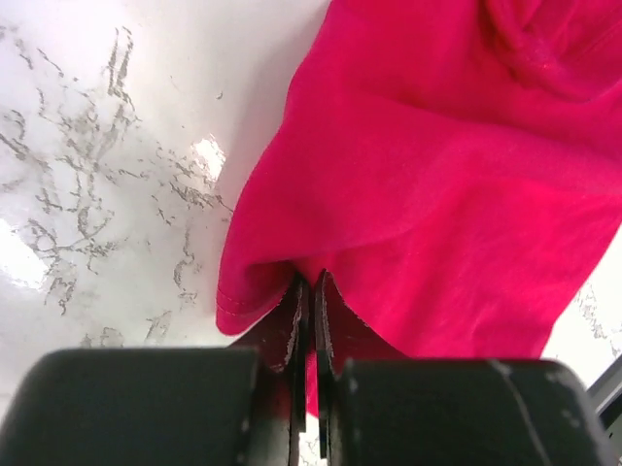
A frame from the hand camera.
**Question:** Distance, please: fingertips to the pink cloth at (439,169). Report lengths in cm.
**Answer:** Around 6.7 centimeters.

